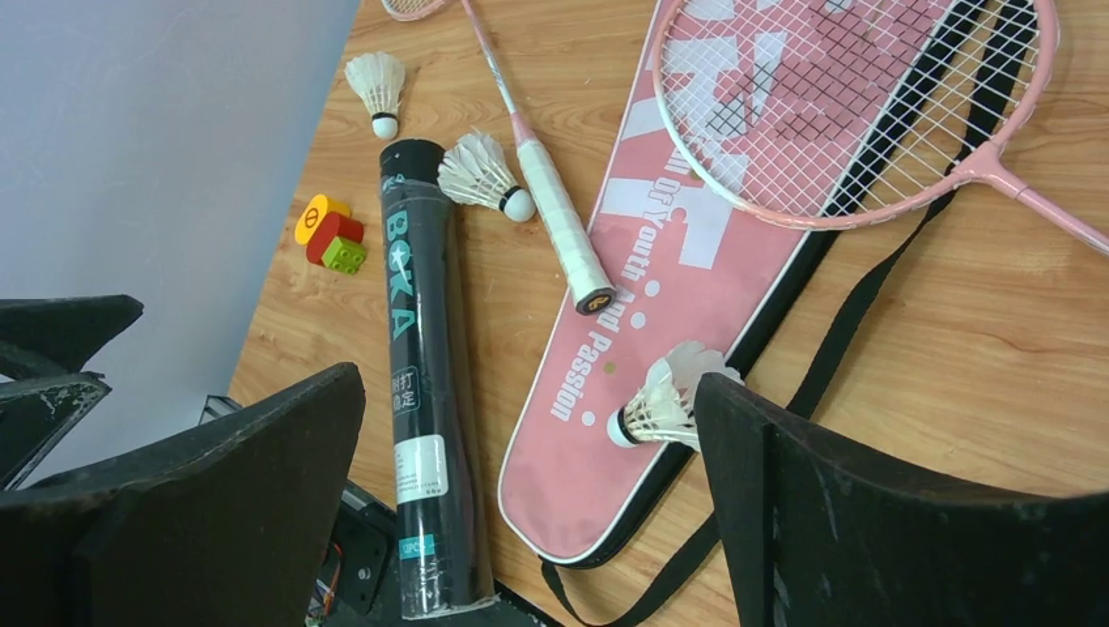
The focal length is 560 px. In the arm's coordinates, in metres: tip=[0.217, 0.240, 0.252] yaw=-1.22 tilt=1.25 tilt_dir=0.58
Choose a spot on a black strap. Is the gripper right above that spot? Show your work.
Black strap: pixel (995, 77)
Spot straight below the gripper: (764, 436)
Offset right in the image ≈ 0.146 m
Offset up in the image ≈ 0.184 m
Image right, in the arm's axes = (cos(yaw), sin(yaw)) = (cos(-1.22), sin(-1.22)) = (0.344, -0.939)
Image up, in the arm's axes = (-sin(yaw), cos(yaw)) = (0.939, 0.344)
Move = offset right × image right + offset up × image up = 0.146 × (0.344, -0.939) + 0.184 × (0.939, 0.344) = (0.223, -0.074) m
Target = tip + move = (0.217, 0.240) + (0.223, -0.074) = (0.440, 0.166) m
Distance to move = √(0.223² + (-0.074)²) = 0.235 m
Lined up (within 0.02 m)? 0.235 ≥ 0.02, so no
